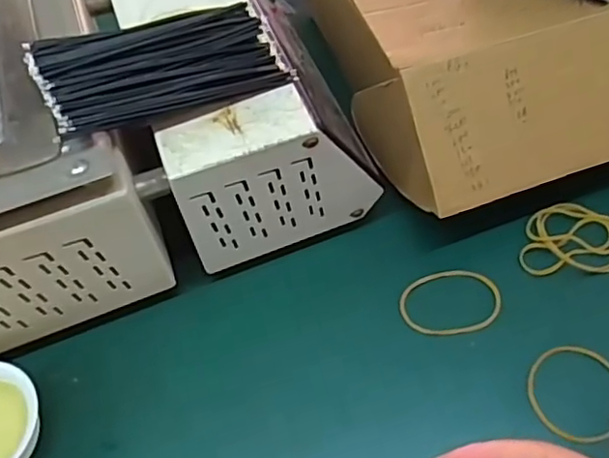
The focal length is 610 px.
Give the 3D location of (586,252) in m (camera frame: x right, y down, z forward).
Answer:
(0.153, 0.012, 0.324)

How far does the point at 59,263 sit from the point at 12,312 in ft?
0.123

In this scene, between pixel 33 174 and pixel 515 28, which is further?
pixel 515 28

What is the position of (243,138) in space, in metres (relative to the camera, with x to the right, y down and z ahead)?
(-0.026, -0.039, 0.259)

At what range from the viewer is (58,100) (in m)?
0.245

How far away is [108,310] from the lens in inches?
12.22

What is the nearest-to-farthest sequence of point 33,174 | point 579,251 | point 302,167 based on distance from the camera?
point 33,174 < point 302,167 < point 579,251

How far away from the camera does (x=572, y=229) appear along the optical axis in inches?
12.94

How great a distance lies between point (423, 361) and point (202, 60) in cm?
17.8

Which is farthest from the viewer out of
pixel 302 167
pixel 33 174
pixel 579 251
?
pixel 579 251

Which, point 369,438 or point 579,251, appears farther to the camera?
point 579,251

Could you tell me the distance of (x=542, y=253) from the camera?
32.1 cm

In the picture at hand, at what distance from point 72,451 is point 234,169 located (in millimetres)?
150

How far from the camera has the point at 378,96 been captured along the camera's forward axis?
320 millimetres

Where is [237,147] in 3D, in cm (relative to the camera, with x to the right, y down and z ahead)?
(-2.8, -3.5, 25.7)

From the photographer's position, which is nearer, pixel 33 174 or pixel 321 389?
pixel 33 174

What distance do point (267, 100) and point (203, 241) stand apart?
0.248ft

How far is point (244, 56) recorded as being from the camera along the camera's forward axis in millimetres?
275

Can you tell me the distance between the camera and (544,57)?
0.978 feet

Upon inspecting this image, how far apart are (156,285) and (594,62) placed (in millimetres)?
254

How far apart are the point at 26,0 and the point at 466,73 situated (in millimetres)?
223

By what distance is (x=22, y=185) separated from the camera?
242 millimetres

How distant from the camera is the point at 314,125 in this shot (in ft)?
0.857
